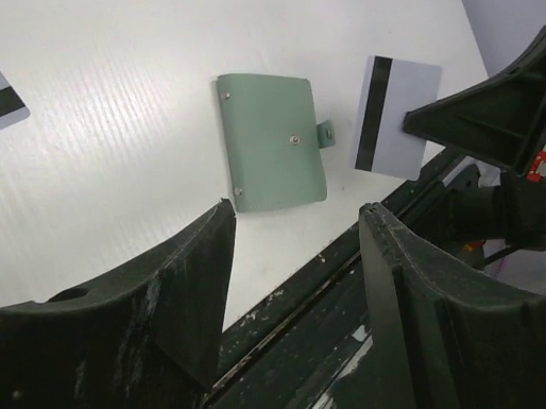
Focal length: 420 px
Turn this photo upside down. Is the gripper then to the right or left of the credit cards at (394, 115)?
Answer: right
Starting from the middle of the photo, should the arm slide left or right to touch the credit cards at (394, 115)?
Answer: right
